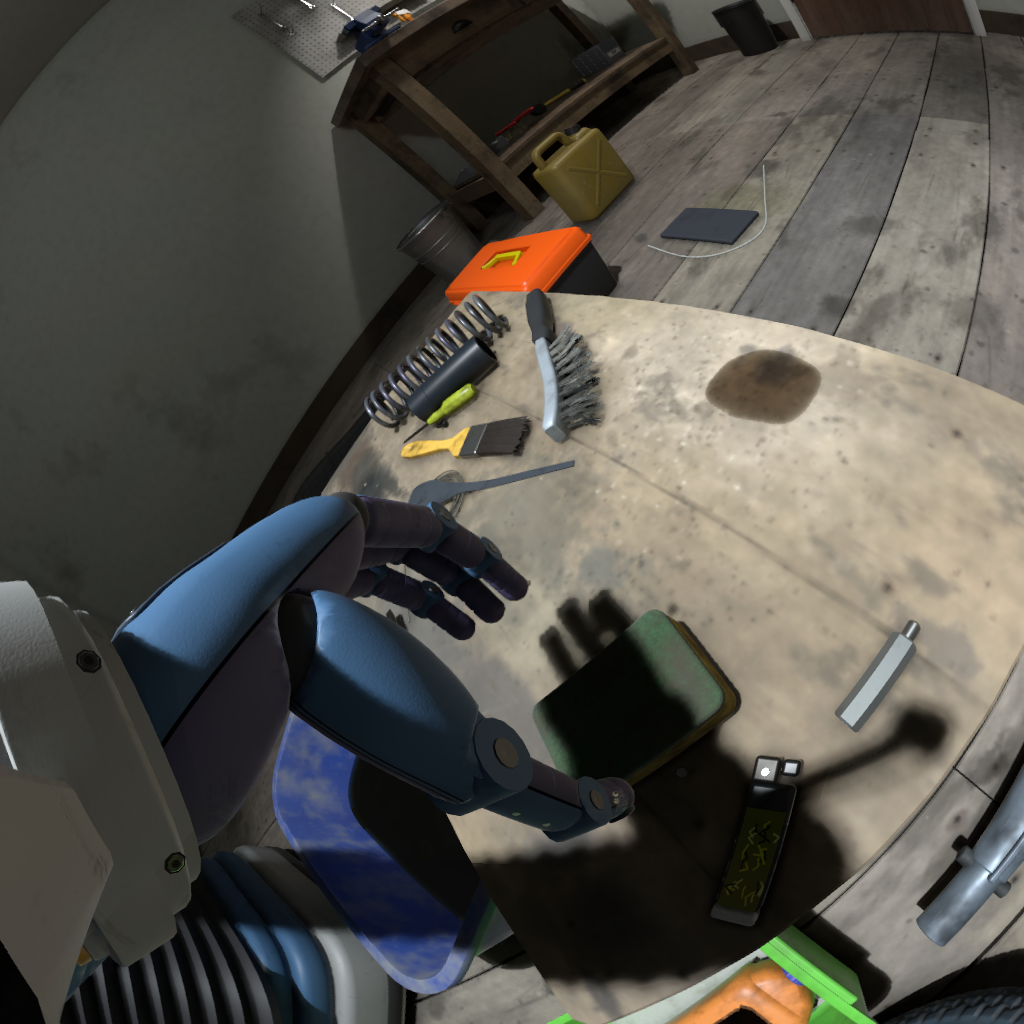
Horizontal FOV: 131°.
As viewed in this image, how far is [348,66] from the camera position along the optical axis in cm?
118.1

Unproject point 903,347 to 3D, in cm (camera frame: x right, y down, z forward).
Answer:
(49.9, -21.0, 38.9)

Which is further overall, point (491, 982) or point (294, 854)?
point (294, 854)

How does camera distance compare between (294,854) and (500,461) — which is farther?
(294,854)

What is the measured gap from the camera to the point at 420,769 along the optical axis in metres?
0.08

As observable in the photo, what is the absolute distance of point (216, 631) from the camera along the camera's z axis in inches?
2.41

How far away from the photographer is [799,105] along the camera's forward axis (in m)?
0.71

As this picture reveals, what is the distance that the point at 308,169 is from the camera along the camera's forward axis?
1376 mm

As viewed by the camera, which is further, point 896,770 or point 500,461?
point 500,461

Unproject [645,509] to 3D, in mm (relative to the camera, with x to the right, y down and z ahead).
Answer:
(88, -2, 286)

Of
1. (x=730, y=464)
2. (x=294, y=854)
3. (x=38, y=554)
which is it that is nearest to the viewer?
(x=730, y=464)

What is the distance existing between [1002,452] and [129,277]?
7.643 ft

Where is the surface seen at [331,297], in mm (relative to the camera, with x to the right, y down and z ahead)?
(-792, -941, 1703)

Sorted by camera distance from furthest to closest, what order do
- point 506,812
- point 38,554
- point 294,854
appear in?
point 38,554 → point 294,854 → point 506,812

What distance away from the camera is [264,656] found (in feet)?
0.22

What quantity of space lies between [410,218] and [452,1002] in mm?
2464

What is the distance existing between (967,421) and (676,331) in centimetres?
24.0

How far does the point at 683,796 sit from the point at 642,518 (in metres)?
0.17

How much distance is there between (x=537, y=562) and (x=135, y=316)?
2049 mm

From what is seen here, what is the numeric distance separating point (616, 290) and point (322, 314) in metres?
1.42

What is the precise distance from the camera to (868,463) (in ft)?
0.63

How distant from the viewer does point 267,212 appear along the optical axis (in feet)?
4.55

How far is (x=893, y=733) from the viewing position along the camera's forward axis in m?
0.13
